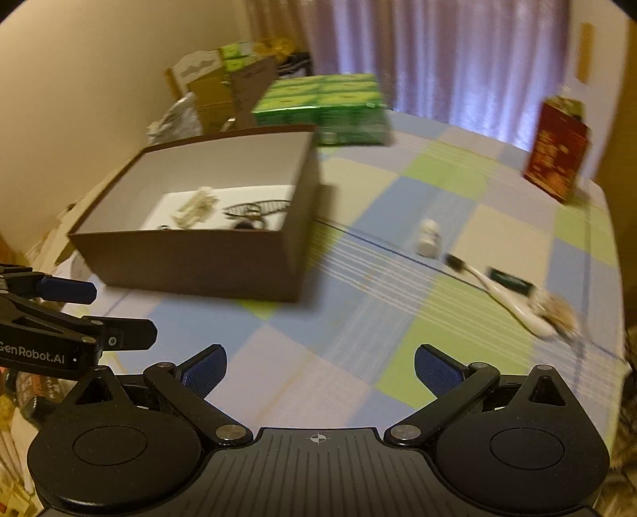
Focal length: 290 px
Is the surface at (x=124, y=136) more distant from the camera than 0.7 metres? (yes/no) Yes.
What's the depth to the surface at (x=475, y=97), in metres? It's about 1.14 metres away.
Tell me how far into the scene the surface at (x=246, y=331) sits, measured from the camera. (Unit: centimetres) 33 centimetres or so.
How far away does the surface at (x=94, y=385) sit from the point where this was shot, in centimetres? Approximately 7 centimetres.
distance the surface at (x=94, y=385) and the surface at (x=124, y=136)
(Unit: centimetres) Estimated: 182 centimetres.
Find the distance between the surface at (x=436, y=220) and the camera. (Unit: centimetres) Close to 41 centimetres.
